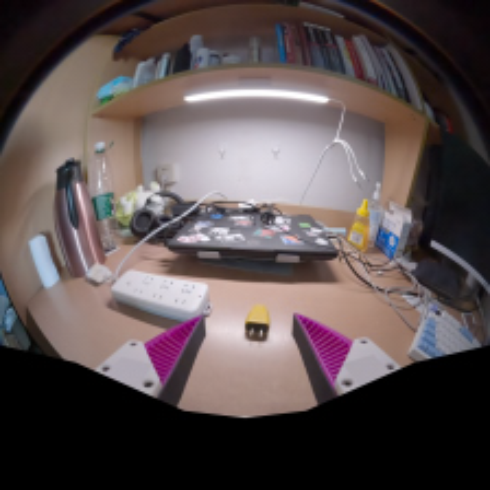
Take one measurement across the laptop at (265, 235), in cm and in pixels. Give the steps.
Actual size ≈ 33.7 cm
Edges: (181, 231), (327, 239)
Apparent size = √((327 − 181)² + (239 − 231)²) = 146 px
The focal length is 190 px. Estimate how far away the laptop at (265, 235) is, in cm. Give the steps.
Depth = focal length × actual size ÷ apparent size = 190 × 33.7 ÷ 146 = 43.9 cm
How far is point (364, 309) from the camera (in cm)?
28.4
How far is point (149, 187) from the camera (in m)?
0.806
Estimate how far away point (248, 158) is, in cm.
71.9
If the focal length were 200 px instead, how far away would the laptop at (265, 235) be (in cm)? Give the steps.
Depth = focal length × actual size ÷ apparent size = 200 × 33.7 ÷ 146 = 46.2 cm
